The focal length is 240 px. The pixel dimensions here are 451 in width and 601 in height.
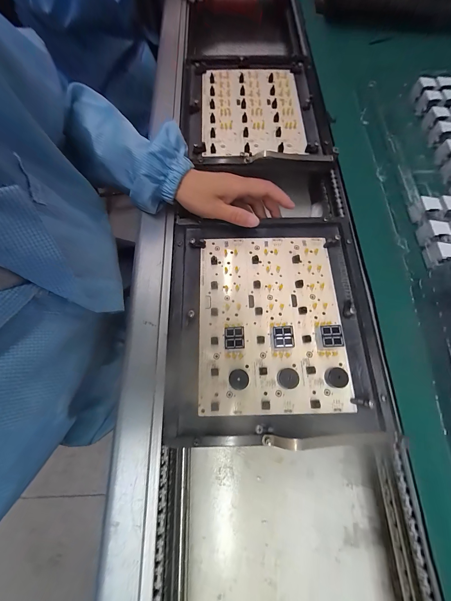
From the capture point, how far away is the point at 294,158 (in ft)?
1.163

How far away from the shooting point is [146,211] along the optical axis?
320 millimetres

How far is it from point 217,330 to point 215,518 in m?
0.245

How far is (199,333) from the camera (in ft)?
0.912

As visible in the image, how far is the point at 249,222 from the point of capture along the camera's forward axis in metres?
0.294

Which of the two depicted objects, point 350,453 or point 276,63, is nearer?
point 350,453

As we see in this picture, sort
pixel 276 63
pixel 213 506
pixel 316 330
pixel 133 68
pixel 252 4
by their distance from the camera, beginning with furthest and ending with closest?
pixel 133 68, pixel 252 4, pixel 276 63, pixel 213 506, pixel 316 330

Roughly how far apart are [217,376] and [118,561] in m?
0.171

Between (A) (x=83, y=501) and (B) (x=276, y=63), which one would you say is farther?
(A) (x=83, y=501)

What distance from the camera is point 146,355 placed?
0.879 ft

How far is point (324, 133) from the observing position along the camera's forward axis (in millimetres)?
437

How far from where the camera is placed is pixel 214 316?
0.941 ft

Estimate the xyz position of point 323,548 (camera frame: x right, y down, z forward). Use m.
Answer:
(0.123, 0.311, 0.299)

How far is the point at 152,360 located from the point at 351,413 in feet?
0.733

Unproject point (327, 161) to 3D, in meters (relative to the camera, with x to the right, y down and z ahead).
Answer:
(0.155, -0.210, 0.361)

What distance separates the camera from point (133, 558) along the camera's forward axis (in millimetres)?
206

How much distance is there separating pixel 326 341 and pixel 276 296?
0.077m

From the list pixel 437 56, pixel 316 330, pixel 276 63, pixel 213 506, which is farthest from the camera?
pixel 437 56

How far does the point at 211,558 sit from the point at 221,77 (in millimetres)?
725

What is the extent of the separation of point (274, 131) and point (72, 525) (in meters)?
1.259

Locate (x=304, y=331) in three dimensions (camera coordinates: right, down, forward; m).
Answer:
(0.093, 0.037, 0.281)

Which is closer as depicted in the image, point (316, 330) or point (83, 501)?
point (316, 330)

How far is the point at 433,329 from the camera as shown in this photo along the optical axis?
0.878 ft
